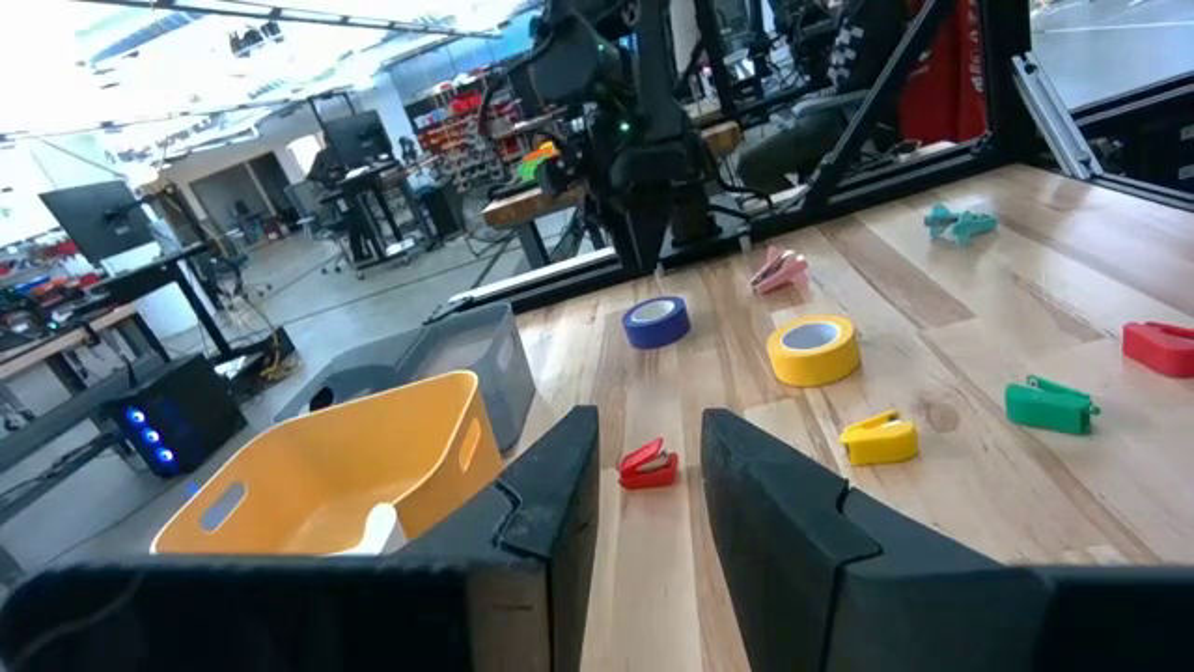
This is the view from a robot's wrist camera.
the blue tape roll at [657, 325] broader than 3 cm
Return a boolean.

True

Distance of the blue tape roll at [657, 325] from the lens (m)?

0.564

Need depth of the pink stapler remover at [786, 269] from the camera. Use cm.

59.0

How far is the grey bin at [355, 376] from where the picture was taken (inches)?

24.2

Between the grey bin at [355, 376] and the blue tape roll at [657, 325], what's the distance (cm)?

31.1

